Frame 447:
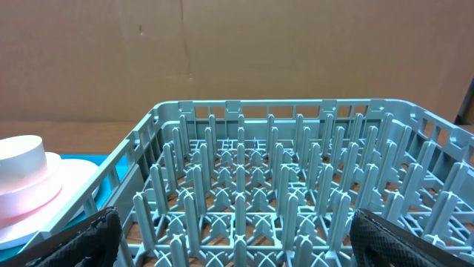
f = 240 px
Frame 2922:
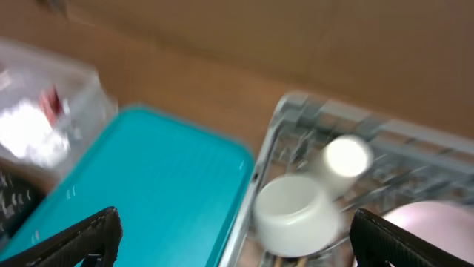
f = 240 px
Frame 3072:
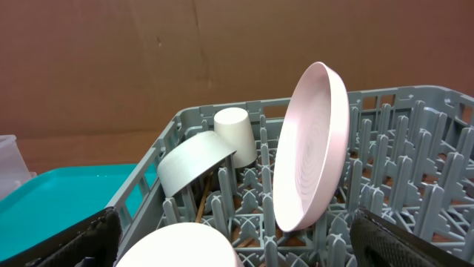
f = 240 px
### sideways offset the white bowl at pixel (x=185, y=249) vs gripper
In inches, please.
Roughly 1.6 inches left for the white bowl at pixel (x=185, y=249).

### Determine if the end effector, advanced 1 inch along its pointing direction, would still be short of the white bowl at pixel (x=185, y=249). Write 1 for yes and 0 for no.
1

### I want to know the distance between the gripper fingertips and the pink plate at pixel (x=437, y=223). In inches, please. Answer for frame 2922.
I estimate 11.8 inches.

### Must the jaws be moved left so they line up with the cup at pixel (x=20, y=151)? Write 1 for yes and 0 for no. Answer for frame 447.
1

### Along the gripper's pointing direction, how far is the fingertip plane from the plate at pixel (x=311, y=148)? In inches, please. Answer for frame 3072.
7.5 inches or so.

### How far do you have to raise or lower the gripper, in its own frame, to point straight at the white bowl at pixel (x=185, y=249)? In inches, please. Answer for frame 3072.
Estimate: 3.8 inches down.

